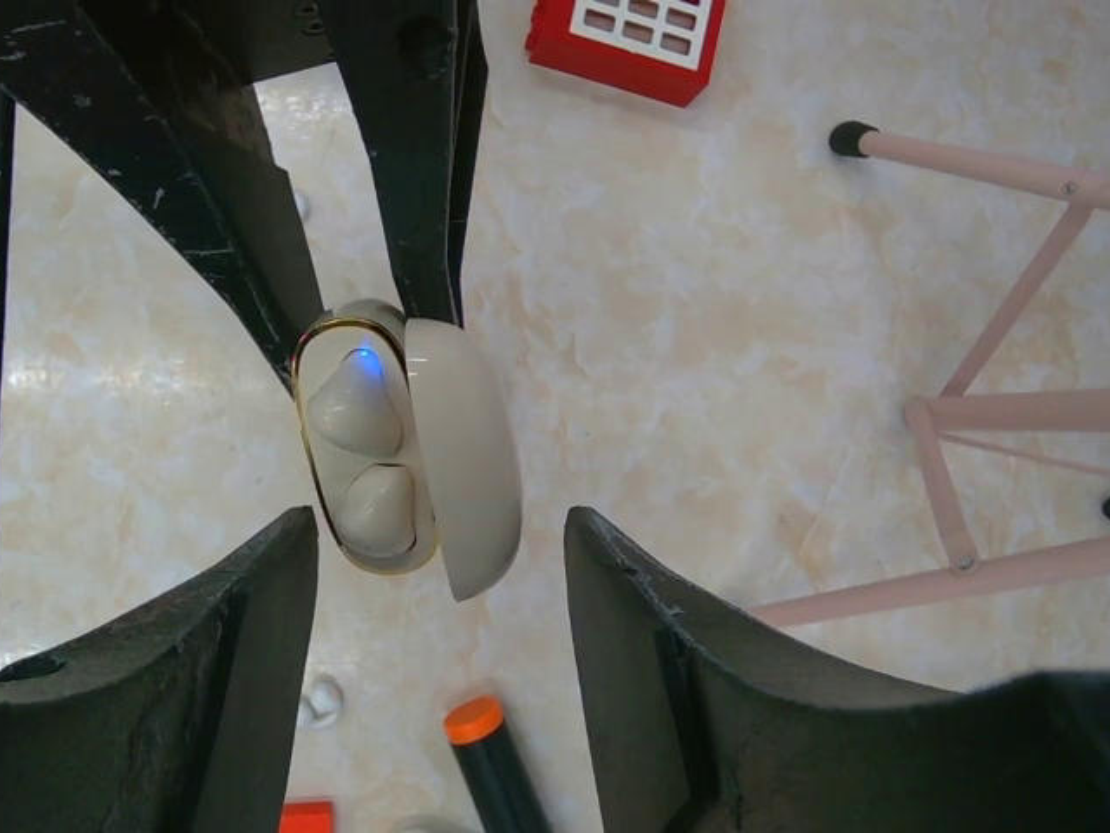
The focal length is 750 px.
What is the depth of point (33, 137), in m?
0.391
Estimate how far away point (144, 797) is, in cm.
6.4
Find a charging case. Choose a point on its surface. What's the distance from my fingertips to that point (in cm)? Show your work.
Where the fingertips would meet: at (441, 525), depth ~ 14.9 cm
Charging case: at (398, 498), depth ~ 13.6 cm
Forward = object depth - fingertip depth = 13.6 - 14.9 = -1.3 cm
Right of the fingertips ~ -0.8 cm
Down from the fingertips ~ -0.7 cm
Distance = sqrt(forward**2 + right**2 + down**2) = sqrt((-1.3)**2 + (-0.8)**2 + (-0.7)**2) = 1.7 cm
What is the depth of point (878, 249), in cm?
45.3
